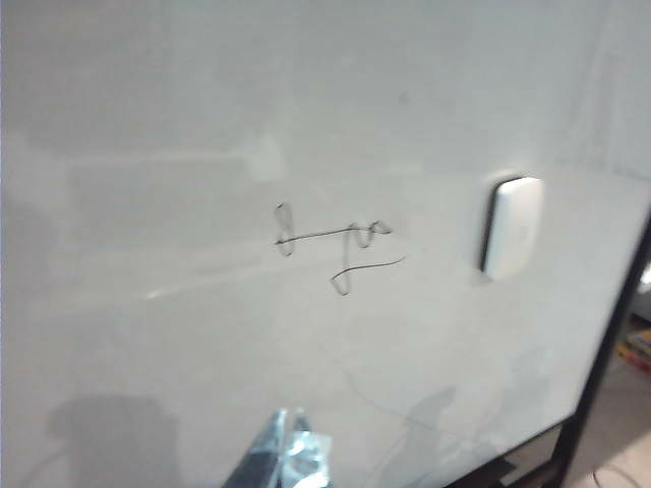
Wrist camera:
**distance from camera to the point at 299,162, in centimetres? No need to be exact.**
39 cm, roughly.

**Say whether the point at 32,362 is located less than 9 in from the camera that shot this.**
No

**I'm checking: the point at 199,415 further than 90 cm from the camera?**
No

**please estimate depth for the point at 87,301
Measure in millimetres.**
I'd estimate 345 mm.

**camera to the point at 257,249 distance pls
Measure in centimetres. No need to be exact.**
Around 40 cm.

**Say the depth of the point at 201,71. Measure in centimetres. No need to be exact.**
32 cm or so.

